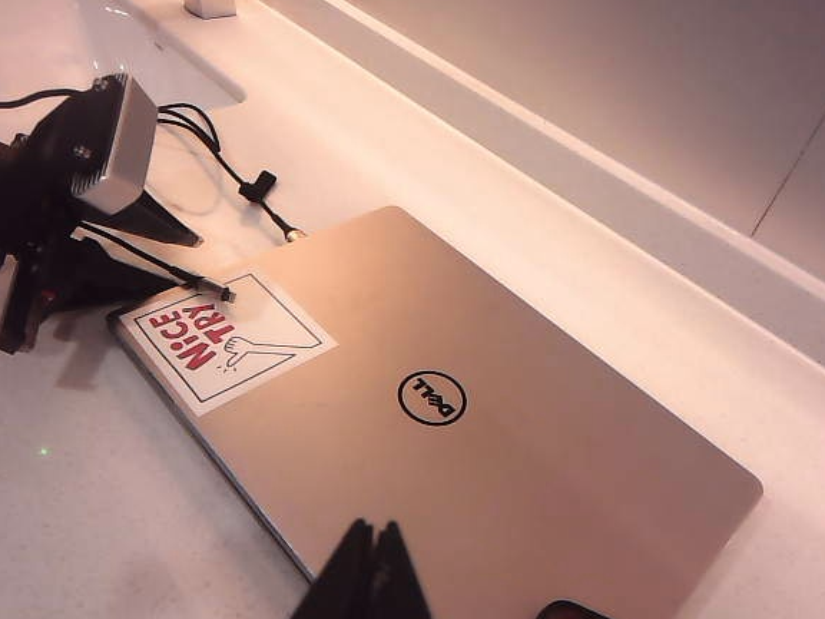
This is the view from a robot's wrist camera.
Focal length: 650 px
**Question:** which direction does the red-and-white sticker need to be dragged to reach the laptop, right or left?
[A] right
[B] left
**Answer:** A

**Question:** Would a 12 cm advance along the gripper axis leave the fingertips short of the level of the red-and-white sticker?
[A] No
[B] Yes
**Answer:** B

